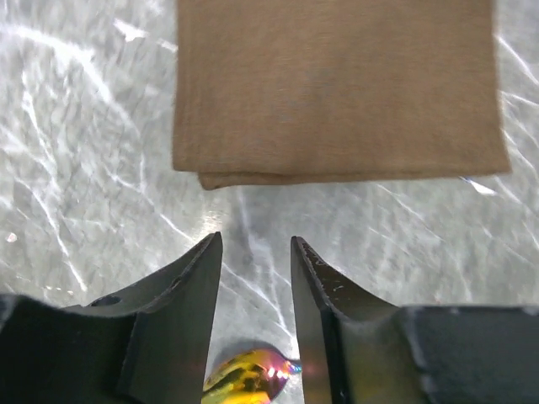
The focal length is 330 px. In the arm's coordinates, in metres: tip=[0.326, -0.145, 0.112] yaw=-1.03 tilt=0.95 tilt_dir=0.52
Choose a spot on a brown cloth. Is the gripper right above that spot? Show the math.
Brown cloth: at (300, 90)
Where the gripper would land: (257, 236)
Offset right in the picture ≈ 0.031 m
Offset up in the picture ≈ 0.111 m
Picture right, in the arm's axes = (cos(yaw), sin(yaw)) = (cos(-1.03), sin(-1.03)) = (0.515, -0.857)
Picture up, in the arm's axes = (-sin(yaw), cos(yaw)) = (0.857, 0.515)
Move = offset right × picture right + offset up × picture up = 0.031 × (0.515, -0.857) + 0.111 × (0.857, 0.515) = (0.111, 0.031) m
Target = tip + move = (0.326, -0.145) + (0.111, 0.031) = (0.437, -0.114) m
Length of the move = √(0.111² + 0.031²) = 0.115 m
Lined up (within 0.02 m)? 0.115 ≥ 0.02, so no
